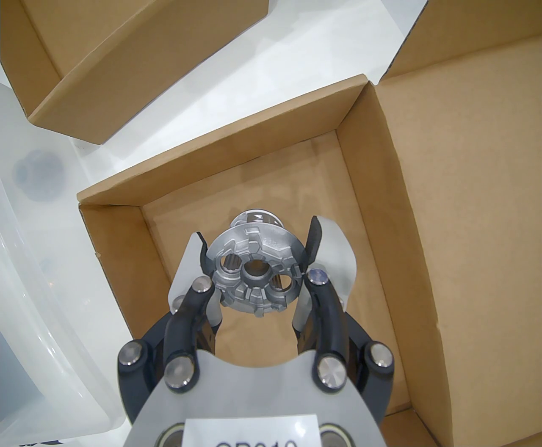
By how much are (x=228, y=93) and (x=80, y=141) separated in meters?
0.17

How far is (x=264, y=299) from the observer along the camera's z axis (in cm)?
11.4

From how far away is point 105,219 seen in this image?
16.2 cm

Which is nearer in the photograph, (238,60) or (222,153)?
(222,153)

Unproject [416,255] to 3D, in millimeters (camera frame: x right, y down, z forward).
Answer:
(100, 23, 130)

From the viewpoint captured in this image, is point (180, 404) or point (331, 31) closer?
point (180, 404)

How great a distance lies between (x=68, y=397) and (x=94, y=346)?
0.10 meters

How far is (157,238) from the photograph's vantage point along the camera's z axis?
0.680ft

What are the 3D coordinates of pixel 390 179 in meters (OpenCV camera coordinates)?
(0.082, -0.027, 0.129)

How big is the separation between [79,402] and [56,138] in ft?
1.09

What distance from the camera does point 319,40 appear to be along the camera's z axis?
181 mm

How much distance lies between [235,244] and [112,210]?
13.2cm

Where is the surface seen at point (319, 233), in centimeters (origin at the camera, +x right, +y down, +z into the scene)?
(2.8, 0.7, 10.8)

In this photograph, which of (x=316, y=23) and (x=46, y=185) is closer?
(x=316, y=23)

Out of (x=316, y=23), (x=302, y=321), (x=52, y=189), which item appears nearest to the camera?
(x=302, y=321)

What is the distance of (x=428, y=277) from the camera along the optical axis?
0.411 feet

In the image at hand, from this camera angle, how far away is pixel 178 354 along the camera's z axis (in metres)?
0.06

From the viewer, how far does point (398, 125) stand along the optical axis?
116 millimetres

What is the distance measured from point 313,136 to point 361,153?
49 millimetres

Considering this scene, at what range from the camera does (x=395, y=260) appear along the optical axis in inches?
6.13

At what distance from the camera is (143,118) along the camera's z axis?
0.645ft

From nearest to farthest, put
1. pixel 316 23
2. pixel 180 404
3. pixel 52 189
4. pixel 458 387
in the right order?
pixel 180 404 < pixel 458 387 < pixel 316 23 < pixel 52 189
